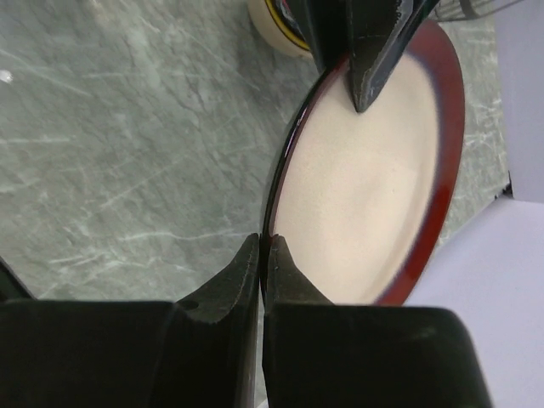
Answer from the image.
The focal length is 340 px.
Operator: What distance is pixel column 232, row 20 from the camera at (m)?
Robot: 0.32 m
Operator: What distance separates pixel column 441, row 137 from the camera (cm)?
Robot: 24 cm
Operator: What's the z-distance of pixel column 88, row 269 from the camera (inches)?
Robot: 11 in
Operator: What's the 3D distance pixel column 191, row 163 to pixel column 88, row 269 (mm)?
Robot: 131 mm
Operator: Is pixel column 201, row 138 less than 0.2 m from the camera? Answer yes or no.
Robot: No
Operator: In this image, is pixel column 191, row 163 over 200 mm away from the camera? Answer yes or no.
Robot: Yes
